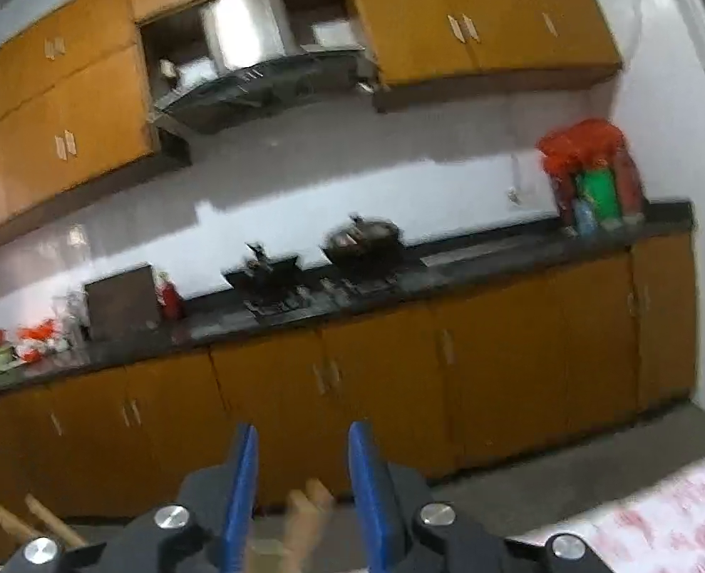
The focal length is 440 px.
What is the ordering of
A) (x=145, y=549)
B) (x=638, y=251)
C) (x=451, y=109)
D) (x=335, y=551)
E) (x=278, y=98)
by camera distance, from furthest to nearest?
(x=451, y=109), (x=278, y=98), (x=638, y=251), (x=335, y=551), (x=145, y=549)

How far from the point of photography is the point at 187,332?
1589mm

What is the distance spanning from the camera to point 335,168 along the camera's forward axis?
1.945m

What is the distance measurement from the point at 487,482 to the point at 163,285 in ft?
5.448

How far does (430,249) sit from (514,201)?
477mm

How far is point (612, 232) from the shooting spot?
154.3cm

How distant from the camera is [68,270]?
78.32 inches

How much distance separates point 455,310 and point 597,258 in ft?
1.897

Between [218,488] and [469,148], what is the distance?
205.9cm

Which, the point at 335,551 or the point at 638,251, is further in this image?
the point at 638,251

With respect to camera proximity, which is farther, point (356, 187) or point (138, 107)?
point (356, 187)

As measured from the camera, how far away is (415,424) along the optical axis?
4.835ft

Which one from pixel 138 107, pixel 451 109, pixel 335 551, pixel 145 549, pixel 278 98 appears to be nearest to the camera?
pixel 145 549

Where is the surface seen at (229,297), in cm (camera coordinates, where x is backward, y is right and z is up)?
(-200.1, -57.4, -4.9)

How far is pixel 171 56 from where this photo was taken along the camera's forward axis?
1.842 metres

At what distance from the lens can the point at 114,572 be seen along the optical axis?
54mm

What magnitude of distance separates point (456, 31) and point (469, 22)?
79 millimetres

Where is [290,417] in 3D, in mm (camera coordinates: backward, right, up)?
(-1463, -212, -452)

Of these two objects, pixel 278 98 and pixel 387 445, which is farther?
pixel 278 98

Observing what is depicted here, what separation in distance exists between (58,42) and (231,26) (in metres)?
0.853

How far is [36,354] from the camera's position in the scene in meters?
1.839

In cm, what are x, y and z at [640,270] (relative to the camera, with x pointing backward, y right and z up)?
(-140.5, 110.0, 8.8)

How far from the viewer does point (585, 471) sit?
134.0 cm
